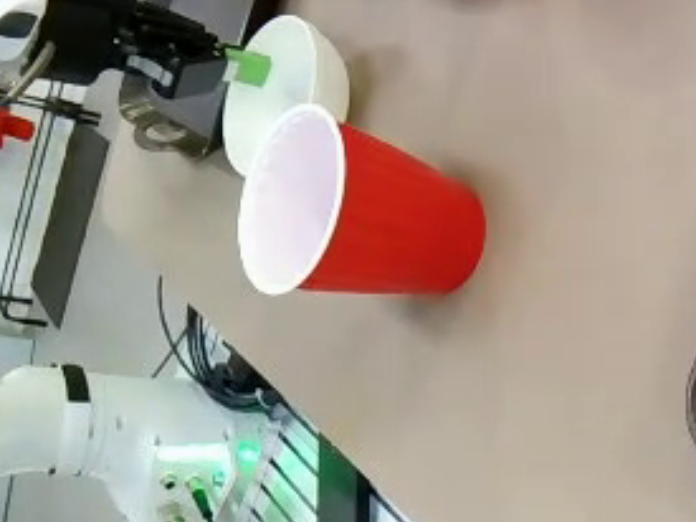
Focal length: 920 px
Can you tell me whether the spot at (3, 165) or the spot at (530, 437) is closer to the camera?
the spot at (530, 437)

What's the distance from my viewpoint to the spot at (36, 249), in centimeters? No need to be exact.
379 centimetres

Distance, the spot at (208, 394) to the spot at (3, 165), in centimeters? No need to be exact.
304 centimetres

Where along the depth axis is the spot at (568, 120), counting from the camera, in centimeters? No need to be exact.
46 centimetres

Which is further off, the spot at (163, 193) or the spot at (6, 224)?
the spot at (6, 224)

What is the distance between the camera and the spot at (208, 394), in centimeters? No need to be exact.
96 centimetres

